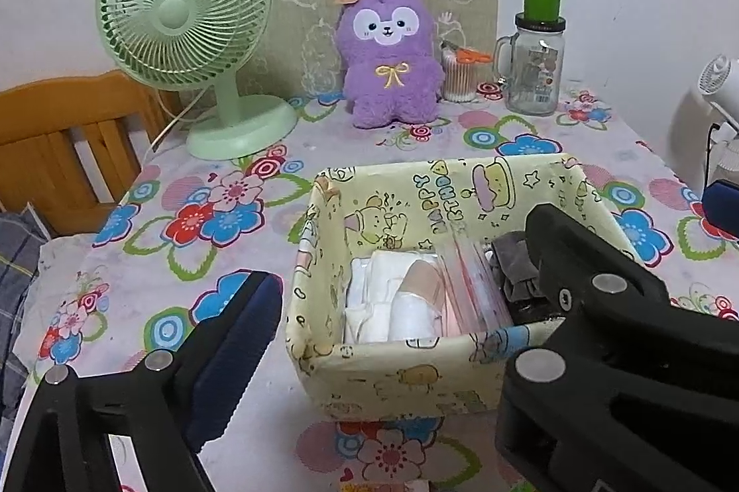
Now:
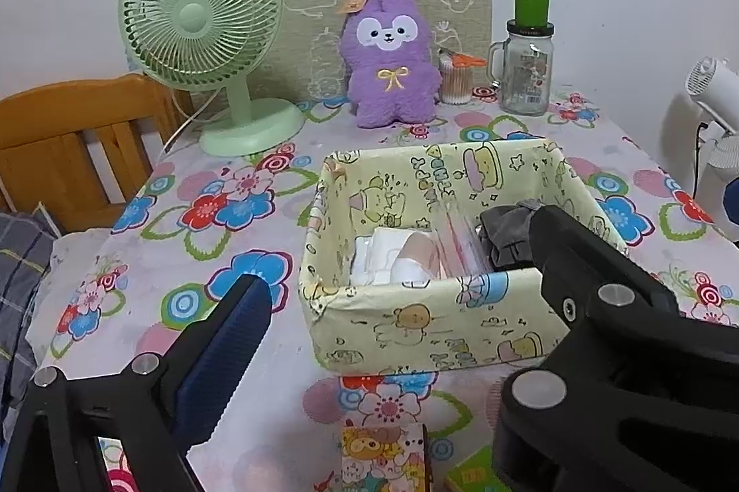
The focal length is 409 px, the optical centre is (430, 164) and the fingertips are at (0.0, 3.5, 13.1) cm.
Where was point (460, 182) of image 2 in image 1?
[469, 201]
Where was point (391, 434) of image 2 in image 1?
[394, 491]
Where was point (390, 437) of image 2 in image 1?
out of view
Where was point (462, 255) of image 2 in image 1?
[471, 289]
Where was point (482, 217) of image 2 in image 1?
[494, 244]
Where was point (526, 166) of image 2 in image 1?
[541, 183]
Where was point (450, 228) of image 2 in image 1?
[457, 256]
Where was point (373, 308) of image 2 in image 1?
[373, 369]
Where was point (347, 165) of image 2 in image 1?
[341, 184]
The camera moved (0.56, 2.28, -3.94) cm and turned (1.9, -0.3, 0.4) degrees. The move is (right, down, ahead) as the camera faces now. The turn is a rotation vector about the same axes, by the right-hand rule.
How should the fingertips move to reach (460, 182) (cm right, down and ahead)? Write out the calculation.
Same point in image 1: (469, 201)
Lens distortion: small
Without the rotation = (469, 201) rotated by (-1.9, 0.3, -0.4) degrees = (472, 214)
Disparity in y = 214 - 182 = 32 px
Pixels from centre = 214 - 164 = 50 px
Depth = (focal length * move down - pixels from centre * move ahead) / disparity = (409 * 2.28 - 50 * (-3.94)) / 32 = (932.52 - (-197)) / 32 = 1129.52 / 32 = 35.3 cm
Right of the camera = (x - centre x) * depth / focal length = (460 - 430) * 35.3 / 409 = 2.6 cm
Down from the camera = (y - centre y) * depth / focal length = (182 - 164) * 35.3 / 409 = 1.6 cm
Offset = (right, down, depth) - fingertips = (2.6, 1.6, 35.3) - (0.0, 3.5, 13.1) = (2.6, -1.9, 22.2) cm
Would the fingertips close on that exact spot? no
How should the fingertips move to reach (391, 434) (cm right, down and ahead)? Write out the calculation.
Same point in image 1: (394, 491)
Lens distortion: too large to triangulate
Depth ≈ 20.0 cm
Right of the camera ≈ -2.3 cm
Down from the camera ≈ 15.7 cm
Offset = (right, down, depth) - fingertips = (-2.3, 15.7, 20.0) - (0.0, 3.5, 13.1) = (-2.3, 12.2, 6.9) cm
Would the fingertips close on that exact spot? no
